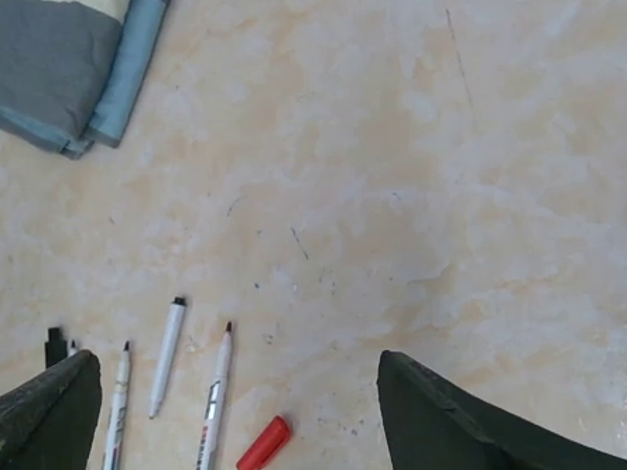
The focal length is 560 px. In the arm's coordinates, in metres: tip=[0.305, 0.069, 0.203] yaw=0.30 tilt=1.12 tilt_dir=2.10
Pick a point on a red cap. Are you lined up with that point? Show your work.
Red cap: at (273, 439)
Where the gripper would land if lowered vertically: (385, 378)
Gap right in the picture ≈ -0.068 m
Gap up in the picture ≈ -0.036 m
Picture right, in the arm's axes = (cos(yaw), sin(yaw)) = (cos(0.30), sin(0.30)) = (0.955, 0.296)
Picture up, in the arm's axes = (-sin(yaw), cos(yaw)) = (-0.296, 0.955)
Move = gap right × picture right + gap up × picture up = -0.068 × (0.955, 0.296) + (-0.036) × (-0.296, 0.955) = (-0.054, -0.055) m
Goal = tip + move = (0.305, 0.069) + (-0.054, -0.055) = (0.251, 0.014) m
Length of the move = √((-0.054)² + (-0.055)²) = 0.077 m
Lined up (within 0.02 m)? 0.077 ≥ 0.02, so no
